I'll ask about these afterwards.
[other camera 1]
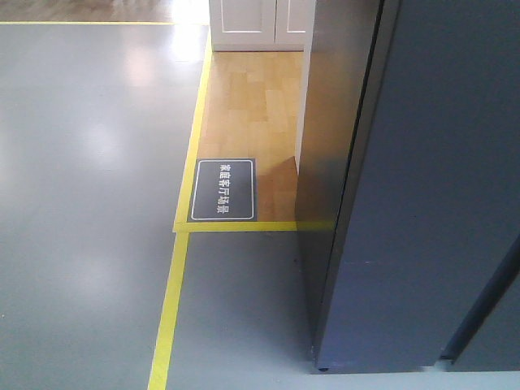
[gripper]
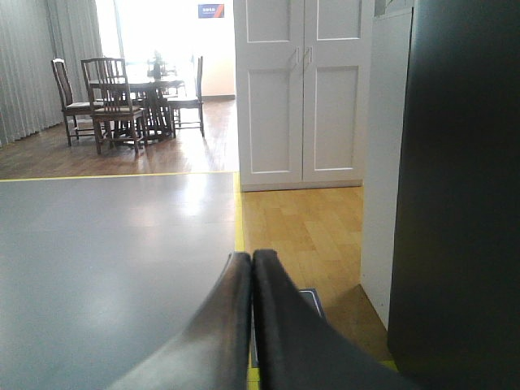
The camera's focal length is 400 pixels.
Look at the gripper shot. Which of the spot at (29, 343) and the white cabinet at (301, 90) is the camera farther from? the white cabinet at (301, 90)
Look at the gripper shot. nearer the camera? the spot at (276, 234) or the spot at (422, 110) the spot at (422, 110)
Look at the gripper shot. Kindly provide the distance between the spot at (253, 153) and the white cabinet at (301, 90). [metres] 0.52 meters
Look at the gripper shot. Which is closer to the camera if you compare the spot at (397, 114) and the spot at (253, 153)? the spot at (397, 114)
